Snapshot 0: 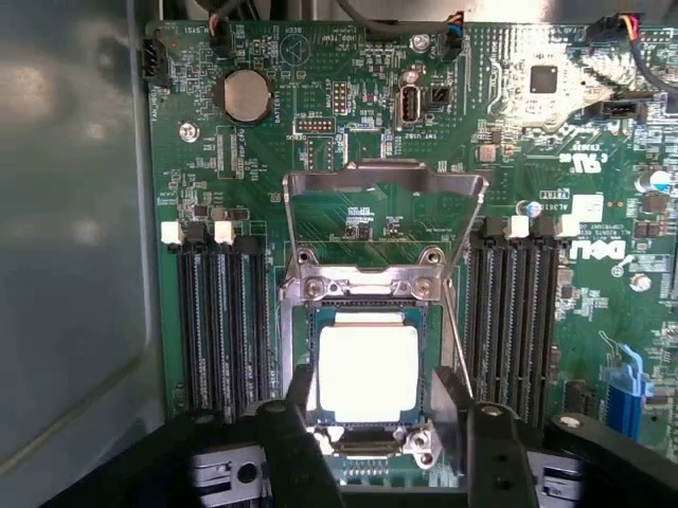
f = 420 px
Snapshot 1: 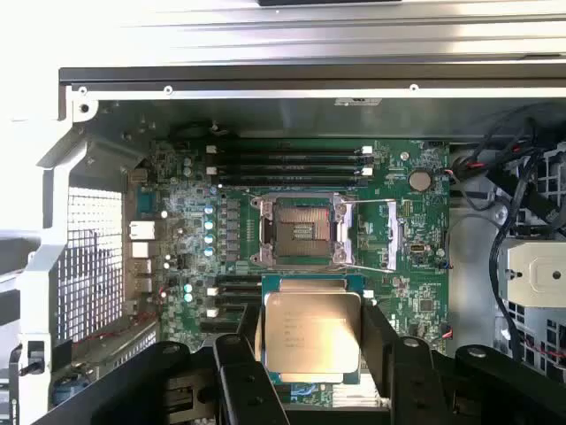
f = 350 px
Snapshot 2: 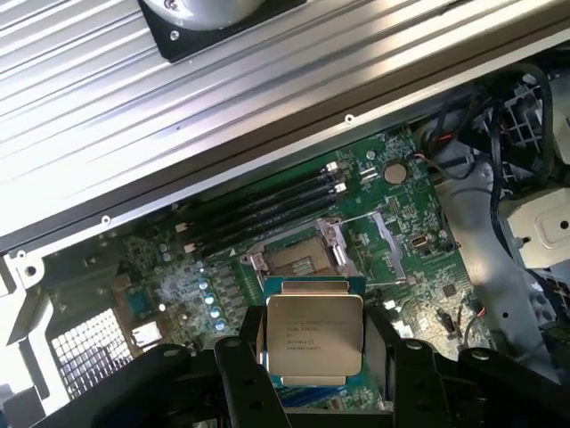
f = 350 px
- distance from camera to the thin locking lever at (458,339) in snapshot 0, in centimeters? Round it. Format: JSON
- {"estimate_cm": 18}
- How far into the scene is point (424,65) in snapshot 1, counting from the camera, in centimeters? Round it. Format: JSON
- {"estimate_cm": 19}
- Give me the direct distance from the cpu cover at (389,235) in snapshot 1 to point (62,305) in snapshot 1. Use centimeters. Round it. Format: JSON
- {"estimate_cm": 28}
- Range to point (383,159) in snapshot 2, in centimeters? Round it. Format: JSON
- {"estimate_cm": 33}
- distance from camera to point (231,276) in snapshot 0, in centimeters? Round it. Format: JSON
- {"estimate_cm": 18}
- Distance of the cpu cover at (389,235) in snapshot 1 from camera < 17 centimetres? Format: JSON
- {"estimate": false}
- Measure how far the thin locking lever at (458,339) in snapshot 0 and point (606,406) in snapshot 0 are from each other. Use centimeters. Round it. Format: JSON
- {"estimate_cm": 8}
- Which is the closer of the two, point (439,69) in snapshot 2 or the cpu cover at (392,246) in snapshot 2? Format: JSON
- {"estimate": "point (439,69) in snapshot 2"}
